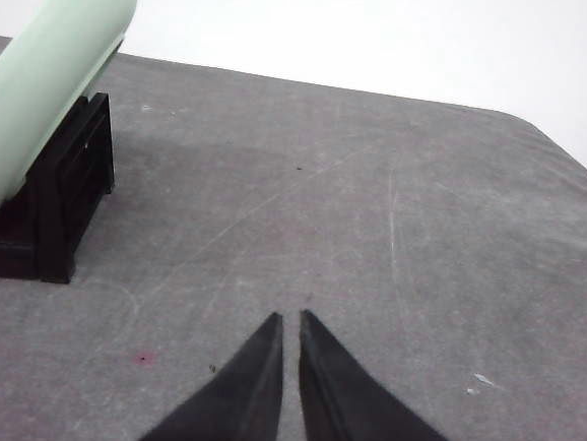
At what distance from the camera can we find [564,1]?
63.3cm

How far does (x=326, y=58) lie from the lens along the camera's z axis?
2.197ft

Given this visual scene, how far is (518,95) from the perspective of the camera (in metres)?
0.704

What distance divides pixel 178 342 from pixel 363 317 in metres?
0.116

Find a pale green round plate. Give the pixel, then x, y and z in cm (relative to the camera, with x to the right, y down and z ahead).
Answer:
[34,97], at (-11.2, -5.3, 19.8)

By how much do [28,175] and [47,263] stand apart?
0.197 ft

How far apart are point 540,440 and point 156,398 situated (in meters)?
0.199

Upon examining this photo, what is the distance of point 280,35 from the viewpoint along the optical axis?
0.651 metres

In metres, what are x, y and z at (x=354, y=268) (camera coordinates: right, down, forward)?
(0.045, 0.035, 0.336)

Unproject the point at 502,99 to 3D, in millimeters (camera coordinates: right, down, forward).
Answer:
(319, -186, 707)

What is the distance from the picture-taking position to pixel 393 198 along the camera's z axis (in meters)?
0.435

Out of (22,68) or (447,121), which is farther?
(447,121)

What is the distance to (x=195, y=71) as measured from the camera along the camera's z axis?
2.141 feet

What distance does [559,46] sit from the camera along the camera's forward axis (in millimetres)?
665

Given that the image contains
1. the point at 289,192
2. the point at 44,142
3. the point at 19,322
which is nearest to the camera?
the point at 44,142

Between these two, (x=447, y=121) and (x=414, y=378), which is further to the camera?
(x=447, y=121)

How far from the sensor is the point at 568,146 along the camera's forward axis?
75.3 cm

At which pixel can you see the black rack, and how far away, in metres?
[60, 208], 0.254 metres

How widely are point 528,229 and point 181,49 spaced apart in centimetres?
50.9
